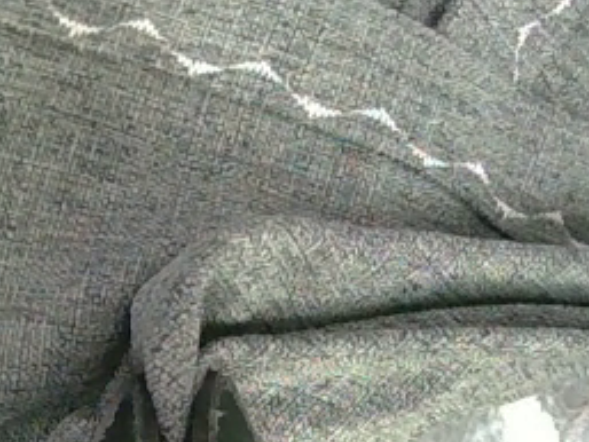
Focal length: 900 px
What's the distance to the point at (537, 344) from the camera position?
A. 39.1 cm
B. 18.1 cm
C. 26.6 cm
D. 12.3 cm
B
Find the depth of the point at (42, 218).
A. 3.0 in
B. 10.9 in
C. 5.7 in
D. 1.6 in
C
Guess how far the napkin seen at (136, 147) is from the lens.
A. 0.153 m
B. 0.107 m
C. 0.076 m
A
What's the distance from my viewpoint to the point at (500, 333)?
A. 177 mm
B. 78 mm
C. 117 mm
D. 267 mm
A
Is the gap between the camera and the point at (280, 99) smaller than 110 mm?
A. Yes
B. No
B
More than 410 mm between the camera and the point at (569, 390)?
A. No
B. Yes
A
